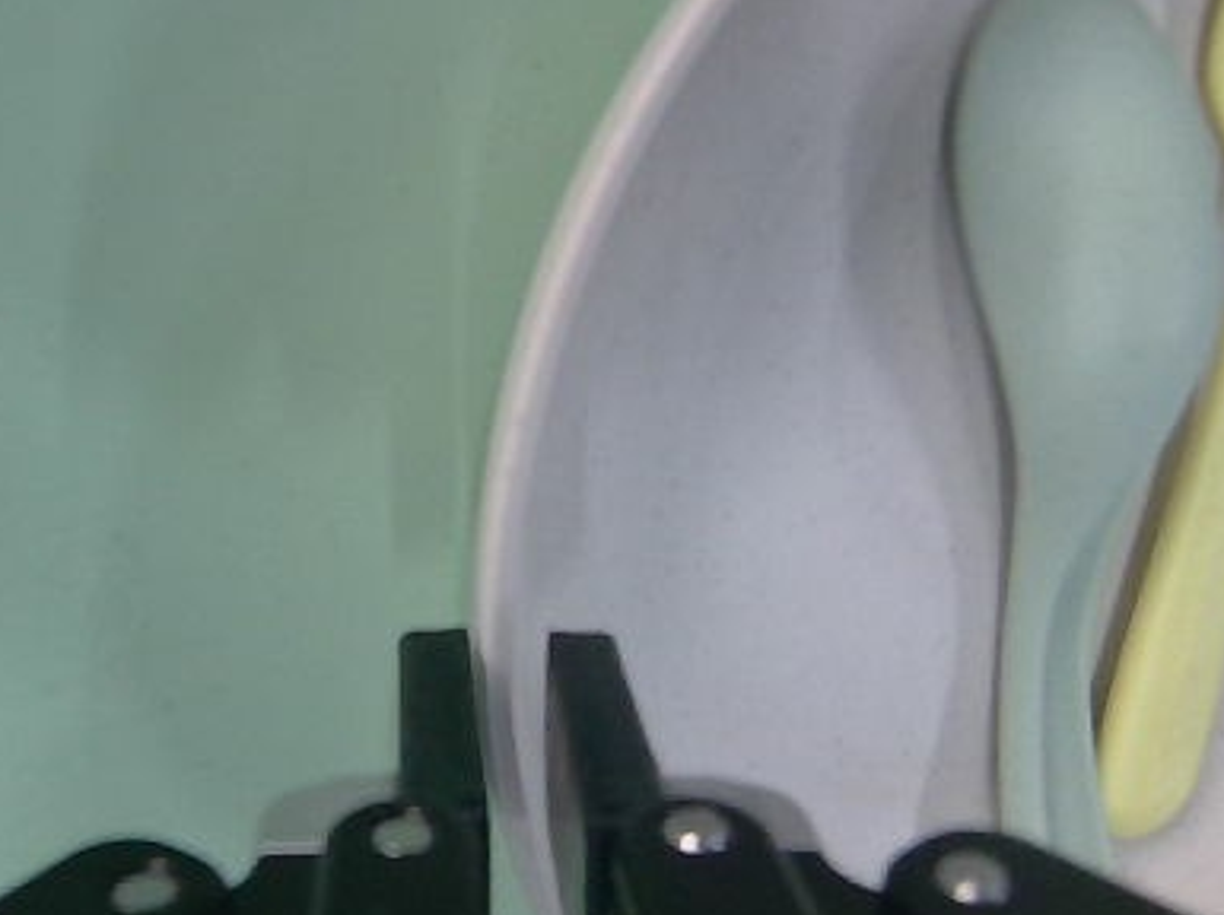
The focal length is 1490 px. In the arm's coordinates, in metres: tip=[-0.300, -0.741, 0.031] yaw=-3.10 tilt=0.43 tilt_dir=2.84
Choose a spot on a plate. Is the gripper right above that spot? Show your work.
Plate: at (748, 468)
Going straight down, the gripper lands at: (517, 730)
Offset right in the picture ≈ 0.044 m
Offset up in the picture ≈ 0.013 m
Picture right, in the arm's axes = (cos(yaw), sin(yaw)) = (cos(-3.10), sin(-3.10)) = (-0.999, -0.042)
Picture up, in the arm's axes = (-sin(yaw), cos(yaw)) = (0.042, -0.999)
Move = offset right × picture right + offset up × picture up = 0.044 × (-0.999, -0.042) + 0.013 × (0.042, -0.999) = (-0.043, -0.015) m
Target = tip + move = (-0.300, -0.741) + (-0.043, -0.015) = (-0.343, -0.756) m
Distance to move = √((-0.043)² + (-0.015)²) = 0.046 m
Lined up (within 0.02 m)? 0.046 ≥ 0.02, so no
